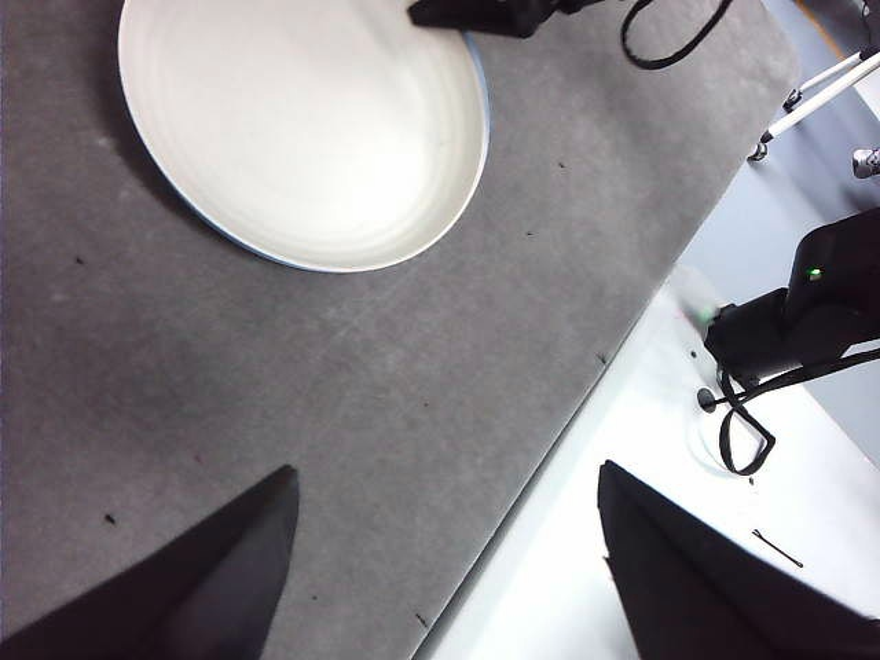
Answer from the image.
<question>Looking down the gripper's axis, how far ahead of the tips is the white plate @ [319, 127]? (Unit: cm) Digits only.</question>
<answer>30.3</answer>
<question>Looking at the image, how far left or right of the fingertips is the white plate? (Unit: cm) Digits only. Positive means right.</question>
<answer>-8.2</answer>
<question>Looking through the wrist camera, do I go up or down to face the white plate head-on?</question>
<answer>up</answer>
